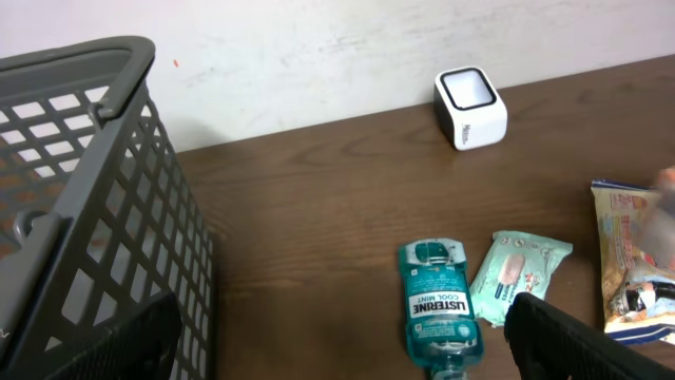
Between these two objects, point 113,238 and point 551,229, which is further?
point 551,229

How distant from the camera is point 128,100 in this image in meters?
0.23

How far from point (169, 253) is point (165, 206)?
0.04 m

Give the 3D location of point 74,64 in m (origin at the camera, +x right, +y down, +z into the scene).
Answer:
(-0.249, -0.117, 0.316)

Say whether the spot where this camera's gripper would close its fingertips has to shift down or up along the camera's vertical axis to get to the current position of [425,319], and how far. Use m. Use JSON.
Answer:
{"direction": "down", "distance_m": 0.093}

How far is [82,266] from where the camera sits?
0.17 metres

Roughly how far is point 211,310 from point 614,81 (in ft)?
2.57

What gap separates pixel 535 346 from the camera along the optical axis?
8.1 cm

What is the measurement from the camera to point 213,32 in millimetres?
542

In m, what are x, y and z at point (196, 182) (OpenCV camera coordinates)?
(-0.252, -0.015, 0.599)

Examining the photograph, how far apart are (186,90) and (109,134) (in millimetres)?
433

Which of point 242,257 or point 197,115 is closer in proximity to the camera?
point 242,257

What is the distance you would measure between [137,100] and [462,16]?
0.54 m

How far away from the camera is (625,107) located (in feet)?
1.90

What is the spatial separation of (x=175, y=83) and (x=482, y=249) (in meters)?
0.55

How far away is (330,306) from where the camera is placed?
0.40 metres

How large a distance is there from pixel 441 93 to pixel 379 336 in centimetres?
38.1

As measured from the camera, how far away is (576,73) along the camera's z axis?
0.68 metres

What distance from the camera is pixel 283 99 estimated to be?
0.63m

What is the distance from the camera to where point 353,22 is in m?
0.56

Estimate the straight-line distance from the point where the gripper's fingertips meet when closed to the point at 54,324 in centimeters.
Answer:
13.7

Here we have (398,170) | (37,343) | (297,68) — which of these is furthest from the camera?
(297,68)

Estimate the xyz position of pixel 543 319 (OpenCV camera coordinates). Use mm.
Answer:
(47, 30, 78)

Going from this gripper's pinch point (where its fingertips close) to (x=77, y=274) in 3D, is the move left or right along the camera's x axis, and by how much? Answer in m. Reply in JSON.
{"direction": "left", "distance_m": 0.140}

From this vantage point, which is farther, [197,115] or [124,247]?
[197,115]

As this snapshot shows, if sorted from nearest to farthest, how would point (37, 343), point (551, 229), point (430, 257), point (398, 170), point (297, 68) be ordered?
1. point (37, 343)
2. point (430, 257)
3. point (551, 229)
4. point (398, 170)
5. point (297, 68)

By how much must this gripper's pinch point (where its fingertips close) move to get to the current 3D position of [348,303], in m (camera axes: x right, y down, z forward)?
(0.011, 0.097, 0.302)
